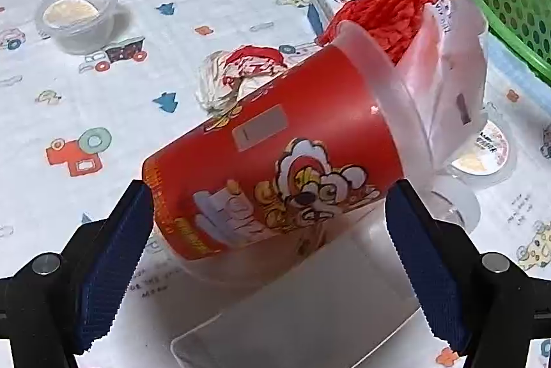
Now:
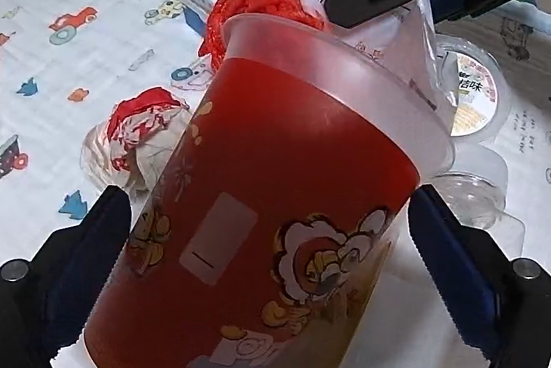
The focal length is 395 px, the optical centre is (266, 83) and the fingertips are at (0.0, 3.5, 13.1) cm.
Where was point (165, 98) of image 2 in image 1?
[278, 57]
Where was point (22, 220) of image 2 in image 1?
[122, 94]
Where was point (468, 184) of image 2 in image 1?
[445, 207]
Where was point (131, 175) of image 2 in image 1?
[228, 93]
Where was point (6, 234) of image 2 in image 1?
[103, 100]
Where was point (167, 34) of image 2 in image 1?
[288, 17]
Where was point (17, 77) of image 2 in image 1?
out of view
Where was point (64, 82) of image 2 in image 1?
[196, 17]
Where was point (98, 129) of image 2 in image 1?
[221, 53]
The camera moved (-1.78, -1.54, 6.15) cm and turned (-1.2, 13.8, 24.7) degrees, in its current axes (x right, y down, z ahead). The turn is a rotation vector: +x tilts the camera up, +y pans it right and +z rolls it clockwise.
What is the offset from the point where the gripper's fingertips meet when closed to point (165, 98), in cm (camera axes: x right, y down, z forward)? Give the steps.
Match in image 1: (278, 57)
Lens distortion: small
Without the rotation = (278, 57) rotated by (1.2, -13.8, -24.7) degrees = (170, 66)
Parallax in y = 66 - 98 = -32 px
Pixels from centre = 66 - 83 = -17 px
Depth = (focal length * move down - pixels from centre * move ahead) / parallax = (395 * (-1.54) - (-17) * 6.15) / (-32) = (-608.3 - (-104.55)) / (-32) = -503.75 / (-32) = 15.7 cm
Right of the camera = (x - centre x) * depth / focal length = (165 - 266) * 15.7 / 395 = -4.0 cm
Down from the camera = (y - centre y) * depth / focal length = (98 - 83) * 15.7 / 395 = 0.6 cm
Offset = (right, down, depth) - fingertips = (-4.0, 0.6, 15.7) - (0.0, 3.5, 13.1) = (-4.0, -2.9, 2.6) cm
Would the fingertips close on that exact spot? no
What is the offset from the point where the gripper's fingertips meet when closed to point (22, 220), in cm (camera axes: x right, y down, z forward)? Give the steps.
Match in image 1: (122, 94)
Lens distortion: too large to triangulate
Estimated depth ≈ 17.2 cm
Right of the camera ≈ -13.0 cm
Down from the camera ≈ 7.3 cm
Offset = (right, down, depth) - fingertips = (-13.0, 7.3, 17.2) - (0.0, 3.5, 13.1) = (-13.0, 3.8, 4.1) cm
Would the fingertips close on that exact spot? no
